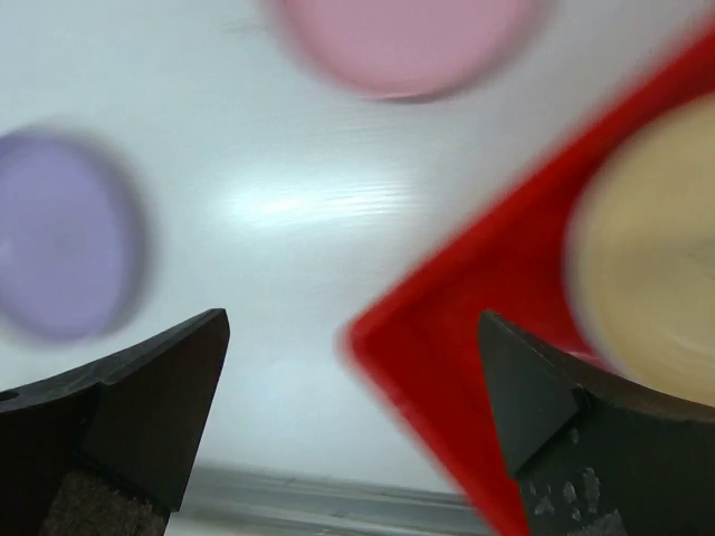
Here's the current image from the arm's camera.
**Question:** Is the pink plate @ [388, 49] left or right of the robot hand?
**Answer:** Right.

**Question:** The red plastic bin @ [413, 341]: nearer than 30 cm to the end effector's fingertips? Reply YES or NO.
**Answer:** YES.

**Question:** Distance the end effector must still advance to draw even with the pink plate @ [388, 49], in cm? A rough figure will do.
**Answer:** 24 cm.

